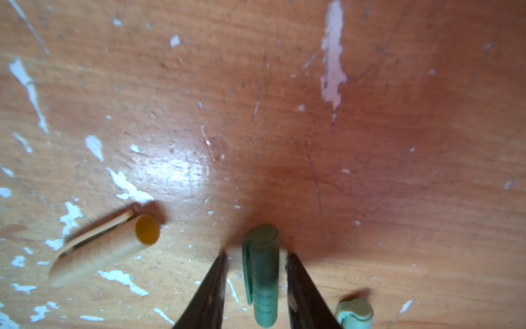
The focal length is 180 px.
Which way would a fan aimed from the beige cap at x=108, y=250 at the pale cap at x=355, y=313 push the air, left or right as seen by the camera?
right

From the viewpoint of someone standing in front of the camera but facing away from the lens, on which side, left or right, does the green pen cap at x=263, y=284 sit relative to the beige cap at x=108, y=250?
right

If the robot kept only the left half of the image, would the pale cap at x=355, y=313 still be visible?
no

